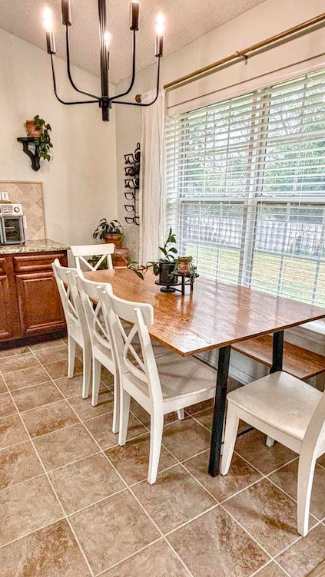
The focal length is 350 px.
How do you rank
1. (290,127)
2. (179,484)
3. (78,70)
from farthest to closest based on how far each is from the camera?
1. (78,70)
2. (290,127)
3. (179,484)

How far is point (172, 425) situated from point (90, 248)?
1.60 m

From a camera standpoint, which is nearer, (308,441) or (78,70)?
(308,441)

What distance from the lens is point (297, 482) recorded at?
1564 mm

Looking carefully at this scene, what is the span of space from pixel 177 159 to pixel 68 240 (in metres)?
1.52

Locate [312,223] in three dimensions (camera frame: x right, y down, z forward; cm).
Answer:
(92, -40, 219)

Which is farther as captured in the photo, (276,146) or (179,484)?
(276,146)

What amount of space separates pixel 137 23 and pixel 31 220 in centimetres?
249

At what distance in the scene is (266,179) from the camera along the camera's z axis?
2.44 meters

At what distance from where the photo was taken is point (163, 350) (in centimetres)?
222

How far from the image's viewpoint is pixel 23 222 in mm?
3286

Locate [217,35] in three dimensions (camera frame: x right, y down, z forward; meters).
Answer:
(0.39, -1.83, 2.63)

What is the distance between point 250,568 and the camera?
1303 millimetres

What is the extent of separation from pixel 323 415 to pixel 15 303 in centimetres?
269

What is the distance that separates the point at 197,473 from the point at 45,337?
217 cm

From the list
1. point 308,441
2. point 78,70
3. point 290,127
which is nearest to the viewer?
point 308,441

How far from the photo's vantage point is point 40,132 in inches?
135

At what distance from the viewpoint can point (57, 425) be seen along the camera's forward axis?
2142 millimetres

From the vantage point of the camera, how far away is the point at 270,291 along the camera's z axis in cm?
250

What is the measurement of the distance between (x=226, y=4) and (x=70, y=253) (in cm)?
235

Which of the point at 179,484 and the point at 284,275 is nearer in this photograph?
the point at 179,484

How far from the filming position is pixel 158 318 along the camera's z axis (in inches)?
69.1

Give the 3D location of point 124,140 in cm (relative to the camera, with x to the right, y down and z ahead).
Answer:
(-42, -161, 390)
